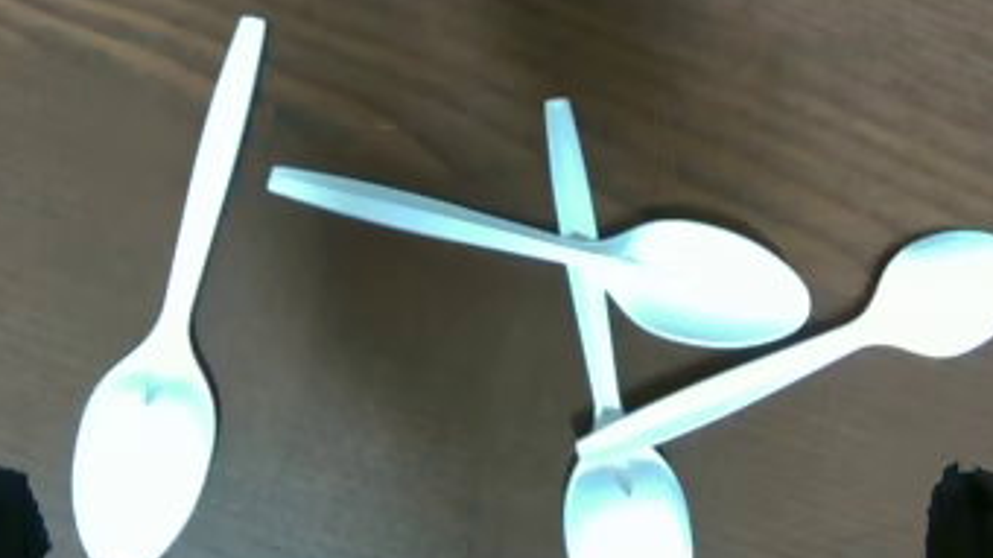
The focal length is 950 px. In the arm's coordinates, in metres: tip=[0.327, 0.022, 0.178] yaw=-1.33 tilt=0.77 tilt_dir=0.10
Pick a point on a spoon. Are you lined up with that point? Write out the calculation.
Spoon: at (147, 427)
Where the gripper would land if lowered vertically: (383, 495)
Gap right in the picture ≈ -0.067 m
Gap up in the picture ≈ 0.017 m
Picture right, in the arm's axes = (cos(yaw), sin(yaw)) = (cos(-1.33), sin(-1.33)) = (0.238, -0.971)
Picture up, in the arm's axes = (-sin(yaw), cos(yaw)) = (0.971, 0.238)
Move = gap right × picture right + gap up × picture up = -0.067 × (0.238, -0.971) + 0.017 × (0.971, 0.238) = (0.001, 0.069) m
Target = tip + move = (0.327, 0.022) + (0.001, 0.069) = (0.328, 0.091) m
Length of the move = √(0.001² + 0.069²) = 0.069 m
Lined up (within 0.02 m)? 0.069 ≥ 0.02, so no
